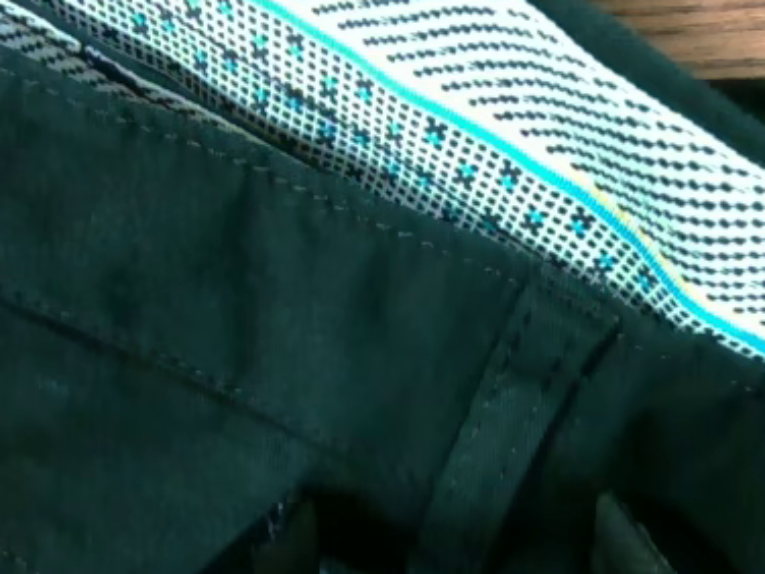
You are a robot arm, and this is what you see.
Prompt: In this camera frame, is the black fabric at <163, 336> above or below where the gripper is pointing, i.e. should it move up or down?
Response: up

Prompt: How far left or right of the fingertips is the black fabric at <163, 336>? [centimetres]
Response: left: 5.0

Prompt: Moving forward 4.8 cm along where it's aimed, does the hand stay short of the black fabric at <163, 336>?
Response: no

